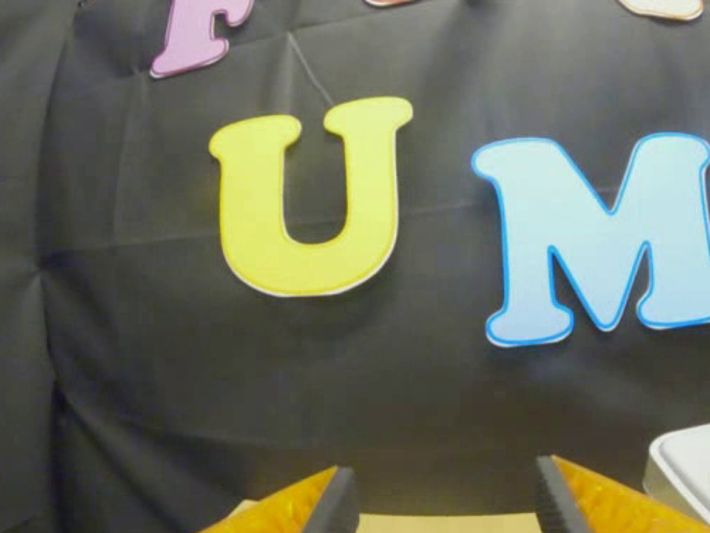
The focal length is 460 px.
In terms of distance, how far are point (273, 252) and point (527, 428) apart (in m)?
0.498

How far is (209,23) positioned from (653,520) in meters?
1.037

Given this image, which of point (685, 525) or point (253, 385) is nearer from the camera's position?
point (685, 525)

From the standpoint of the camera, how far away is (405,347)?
2.153ft

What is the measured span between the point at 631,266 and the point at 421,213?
31.7 centimetres

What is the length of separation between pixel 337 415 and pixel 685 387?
1.811ft

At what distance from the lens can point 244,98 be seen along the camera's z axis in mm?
753

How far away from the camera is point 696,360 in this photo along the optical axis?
0.533 m

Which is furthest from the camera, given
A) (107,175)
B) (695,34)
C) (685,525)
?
(107,175)

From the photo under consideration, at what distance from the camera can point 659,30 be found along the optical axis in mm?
547

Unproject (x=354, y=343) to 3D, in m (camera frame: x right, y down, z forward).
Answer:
(-0.003, 0.131, 0.678)

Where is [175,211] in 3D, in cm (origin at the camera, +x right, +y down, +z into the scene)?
(-32.3, -10.9, 76.2)

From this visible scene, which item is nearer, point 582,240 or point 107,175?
point 582,240

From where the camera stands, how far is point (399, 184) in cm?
66.6

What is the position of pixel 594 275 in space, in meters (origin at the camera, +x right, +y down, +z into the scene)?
(0.327, 0.013, 0.562)

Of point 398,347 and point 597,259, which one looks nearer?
point 597,259

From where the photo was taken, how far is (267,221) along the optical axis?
2.325 feet

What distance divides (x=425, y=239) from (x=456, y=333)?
162mm

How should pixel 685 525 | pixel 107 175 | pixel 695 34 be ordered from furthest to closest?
pixel 107 175 > pixel 695 34 > pixel 685 525

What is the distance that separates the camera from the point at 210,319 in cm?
73.7

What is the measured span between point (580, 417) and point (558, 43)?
67.7 centimetres

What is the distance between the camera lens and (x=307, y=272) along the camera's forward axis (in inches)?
27.10

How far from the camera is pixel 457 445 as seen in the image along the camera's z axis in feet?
2.105
